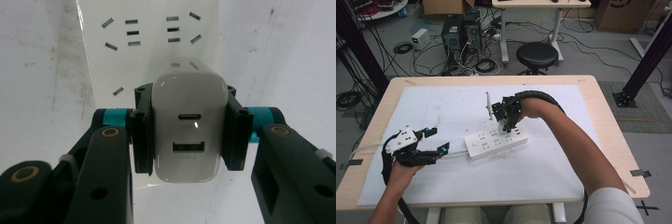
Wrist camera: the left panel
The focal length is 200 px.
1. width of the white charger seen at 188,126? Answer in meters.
About 0.026 meters.
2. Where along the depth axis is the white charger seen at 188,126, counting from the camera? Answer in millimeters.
About 77 millimeters.
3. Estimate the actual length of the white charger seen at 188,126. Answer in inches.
About 1.8 inches.
